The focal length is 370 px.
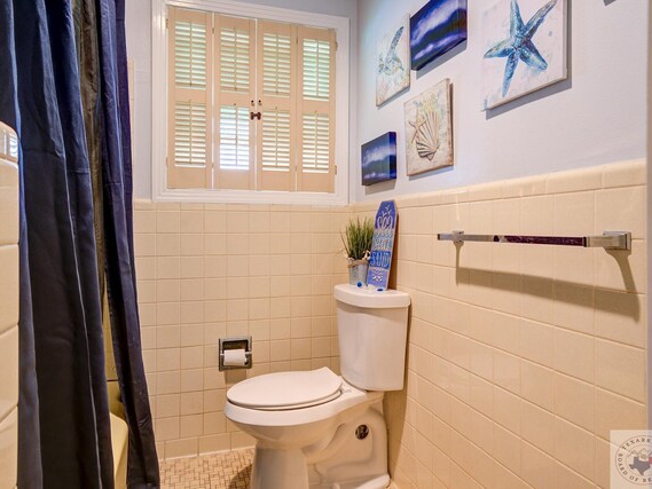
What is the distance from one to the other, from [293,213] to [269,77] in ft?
2.41

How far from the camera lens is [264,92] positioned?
1.96 meters

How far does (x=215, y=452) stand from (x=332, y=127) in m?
1.84

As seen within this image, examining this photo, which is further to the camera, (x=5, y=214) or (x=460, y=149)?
(x=460, y=149)

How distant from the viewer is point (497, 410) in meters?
1.10

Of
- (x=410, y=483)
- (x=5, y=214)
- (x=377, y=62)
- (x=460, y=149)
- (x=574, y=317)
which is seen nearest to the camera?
(x=5, y=214)

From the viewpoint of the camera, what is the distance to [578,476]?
878mm

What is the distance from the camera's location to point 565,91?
0.93 meters

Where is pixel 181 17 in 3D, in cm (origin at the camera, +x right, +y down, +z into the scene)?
(-72, -112, 182)

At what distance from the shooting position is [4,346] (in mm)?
396

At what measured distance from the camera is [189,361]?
1841 mm

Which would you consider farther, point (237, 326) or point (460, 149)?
point (237, 326)

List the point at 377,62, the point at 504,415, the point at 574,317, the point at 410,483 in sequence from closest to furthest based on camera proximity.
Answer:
the point at 574,317 < the point at 504,415 < the point at 410,483 < the point at 377,62

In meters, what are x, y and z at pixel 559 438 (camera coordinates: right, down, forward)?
(0.56, 0.47, 0.92)

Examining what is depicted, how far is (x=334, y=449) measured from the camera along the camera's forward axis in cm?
159

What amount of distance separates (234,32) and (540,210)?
1701 mm

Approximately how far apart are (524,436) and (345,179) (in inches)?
58.1

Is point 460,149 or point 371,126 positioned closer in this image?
point 460,149

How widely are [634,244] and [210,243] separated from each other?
1632 millimetres

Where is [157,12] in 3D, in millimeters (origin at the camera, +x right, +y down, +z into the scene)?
(-819, -1129, 1772)

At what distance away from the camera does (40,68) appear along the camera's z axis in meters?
0.60

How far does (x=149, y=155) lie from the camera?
1.80 metres

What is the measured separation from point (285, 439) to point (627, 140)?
52.0 inches
